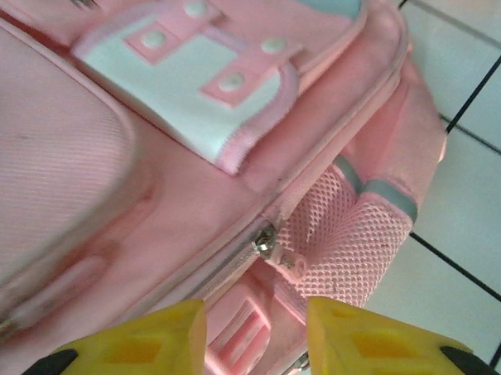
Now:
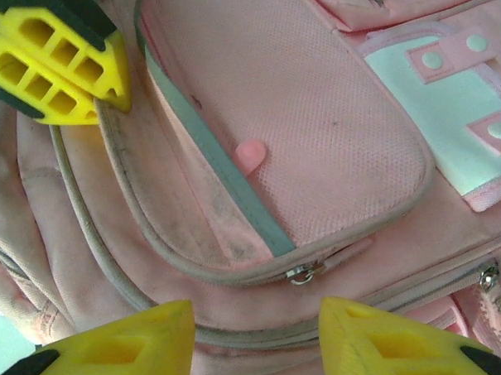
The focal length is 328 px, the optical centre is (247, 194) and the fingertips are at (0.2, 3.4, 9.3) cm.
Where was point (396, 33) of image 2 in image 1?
[109, 26]
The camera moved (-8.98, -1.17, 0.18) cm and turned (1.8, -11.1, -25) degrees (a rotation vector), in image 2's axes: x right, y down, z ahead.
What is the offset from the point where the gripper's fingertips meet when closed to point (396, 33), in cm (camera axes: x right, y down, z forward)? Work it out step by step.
Same point in image 1: (109, 26)
Lens distortion: small
Corrected for the turn = (109, 26) rotated by (-1.8, 11.1, 25) degrees = (254, 18)
Disparity in x = 254 - 396 = -142 px
Pixels from centre = 254 - 247 = 7 px
Depth = (focal length · move right - pixels from centre · move ahead) / disparity = (328 · (-8.98) - 7 · 0.18) / (-142) = (-2945.44 - 1.26) / (-142) = -2946.7 / (-142) = 20.8 cm
Right of the camera ≈ 9.6 cm
Down from the camera ≈ -10.3 cm
Offset = (right, down, depth) - fingertips = (9.6, -10.3, 20.8) - (0.2, 3.4, 9.3) = (9.4, -13.7, 11.5) cm
Between the fingers? no
